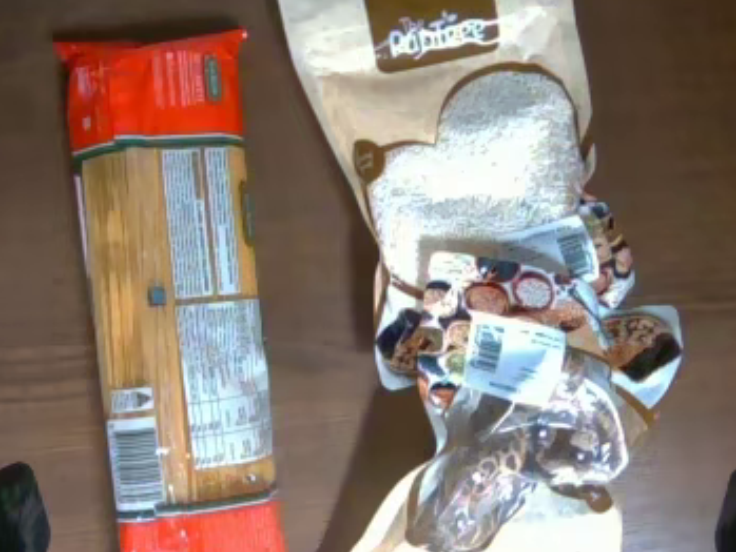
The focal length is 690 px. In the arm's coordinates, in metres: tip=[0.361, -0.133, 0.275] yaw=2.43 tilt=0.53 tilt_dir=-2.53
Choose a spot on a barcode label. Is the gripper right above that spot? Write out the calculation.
Barcode label: pixel (133, 441)
Where the gripper would land: (313, 355)
Error right in the picture ≈ -0.087 m
Error up in the picture ≈ -0.039 m
Picture right, in the arm's axes = (cos(yaw), sin(yaw)) = (cos(2.43), sin(2.43)) = (-0.757, 0.653)
Picture up, in the arm's axes = (-sin(yaw), cos(yaw)) = (-0.653, -0.757)
Move = error right × picture right + error up × picture up = -0.087 × (-0.757, 0.653) + (-0.039) × (-0.653, -0.757) = (0.091, -0.027) m
Target = tip + move = (0.361, -0.133) + (0.091, -0.027) = (0.452, -0.160) m
Distance to move = √(0.091² + (-0.027)²) = 0.095 m
Lined up (within 0.02 m)? 0.095 ≥ 0.02, so no
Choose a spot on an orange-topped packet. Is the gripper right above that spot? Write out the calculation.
Orange-topped packet: pixel (152, 93)
Where the gripper would land: (313, 355)
Error right in the picture ≈ -0.083 m
Error up in the picture ≈ 0.132 m
Picture right, in the arm's axes = (cos(yaw), sin(yaw)) = (cos(2.43), sin(2.43)) = (-0.757, 0.653)
Picture up, in the arm's axes = (-sin(yaw), cos(yaw)) = (-0.653, -0.757)
Move = error right × picture right + error up × picture up = -0.083 × (-0.757, 0.653) + 0.132 × (-0.653, -0.757) = (-0.023, -0.154) m
Target = tip + move = (0.361, -0.133) + (-0.023, -0.154) = (0.338, -0.287) m
Distance to move = √((-0.023)² + (-0.154)²) = 0.156 m
Lined up (within 0.02 m)? 0.156 ≥ 0.02, so no
